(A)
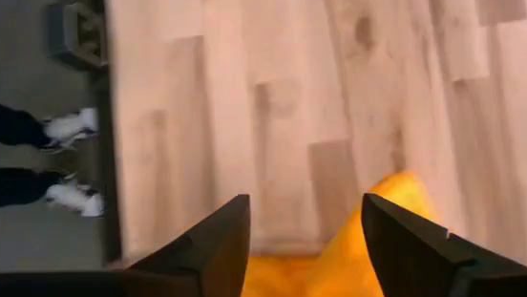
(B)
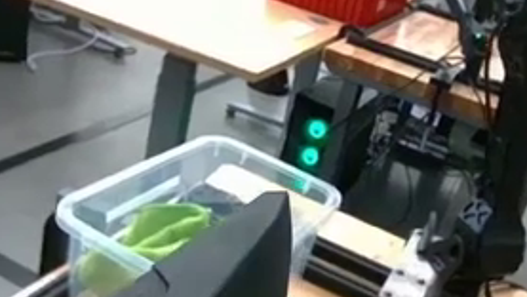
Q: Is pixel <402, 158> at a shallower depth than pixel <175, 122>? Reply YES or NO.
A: NO.
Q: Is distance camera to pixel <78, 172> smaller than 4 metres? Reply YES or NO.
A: YES.
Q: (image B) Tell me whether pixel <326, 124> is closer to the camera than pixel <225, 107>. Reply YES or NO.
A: YES.
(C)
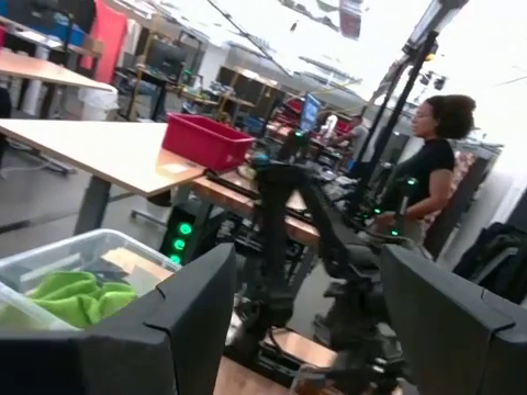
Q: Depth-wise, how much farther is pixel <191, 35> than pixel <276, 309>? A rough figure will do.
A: 4.78 metres.
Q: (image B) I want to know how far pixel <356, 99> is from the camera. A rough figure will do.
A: 2.23 metres.
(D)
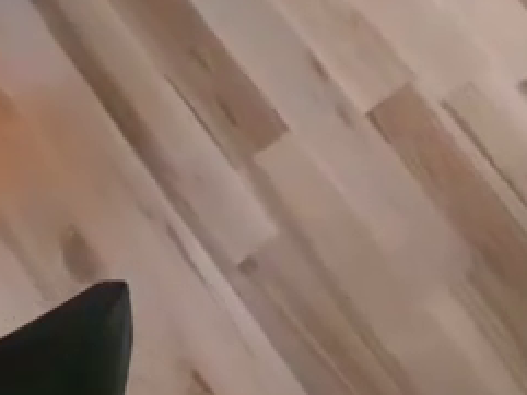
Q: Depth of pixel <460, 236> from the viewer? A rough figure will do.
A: 0.44 metres.
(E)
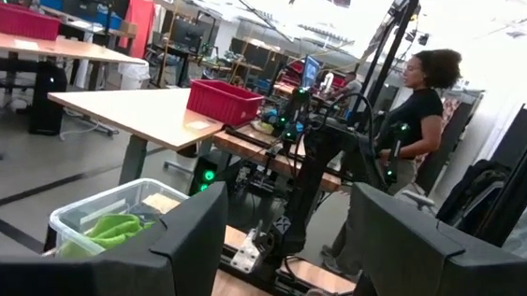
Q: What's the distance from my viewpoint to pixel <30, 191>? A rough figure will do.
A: 2.16 metres.
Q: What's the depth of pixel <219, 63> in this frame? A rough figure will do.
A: 5.44 metres.
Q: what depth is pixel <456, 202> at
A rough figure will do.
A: 2.05 metres.
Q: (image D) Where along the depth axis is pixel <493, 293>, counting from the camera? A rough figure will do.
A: 0.43 metres.
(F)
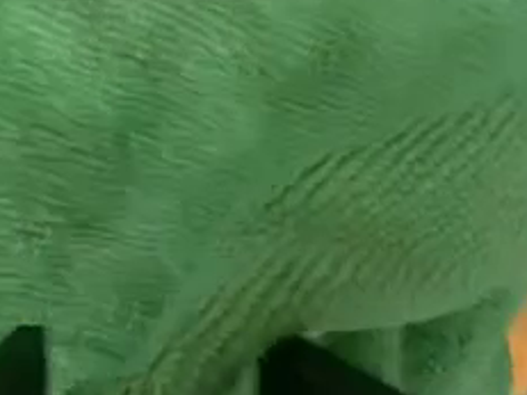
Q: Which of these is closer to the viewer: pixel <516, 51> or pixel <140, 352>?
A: Pixel <140, 352>.
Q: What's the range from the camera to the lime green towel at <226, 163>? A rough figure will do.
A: 0.12 metres.
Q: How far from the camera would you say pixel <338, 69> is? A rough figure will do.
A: 0.13 metres.
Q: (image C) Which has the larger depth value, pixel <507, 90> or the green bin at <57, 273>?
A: Pixel <507, 90>.
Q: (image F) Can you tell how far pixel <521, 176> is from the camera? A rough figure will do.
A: 0.14 metres.
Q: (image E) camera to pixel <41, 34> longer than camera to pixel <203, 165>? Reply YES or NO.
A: YES.
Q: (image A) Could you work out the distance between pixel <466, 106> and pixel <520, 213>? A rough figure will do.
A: 0.11 metres.
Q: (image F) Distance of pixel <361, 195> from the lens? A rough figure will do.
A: 0.12 metres.
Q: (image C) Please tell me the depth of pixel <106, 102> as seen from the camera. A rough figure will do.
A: 4.49 metres.
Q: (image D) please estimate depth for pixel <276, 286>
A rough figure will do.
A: 0.43 metres.
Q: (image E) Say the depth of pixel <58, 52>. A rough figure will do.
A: 2.57 metres.
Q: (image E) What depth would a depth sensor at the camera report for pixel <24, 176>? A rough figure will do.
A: 2.31 metres.
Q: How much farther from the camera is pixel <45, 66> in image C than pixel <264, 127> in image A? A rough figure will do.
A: 3.05 metres.
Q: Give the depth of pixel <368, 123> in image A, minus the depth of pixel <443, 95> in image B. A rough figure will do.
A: -1.43 metres.
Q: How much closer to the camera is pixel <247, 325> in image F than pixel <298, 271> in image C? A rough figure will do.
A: 1.90 metres.
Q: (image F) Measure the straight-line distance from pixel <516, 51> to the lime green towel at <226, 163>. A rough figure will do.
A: 0.05 metres.
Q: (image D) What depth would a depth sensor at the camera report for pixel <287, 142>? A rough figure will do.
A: 0.45 metres.
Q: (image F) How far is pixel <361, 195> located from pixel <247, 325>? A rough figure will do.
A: 0.03 metres.
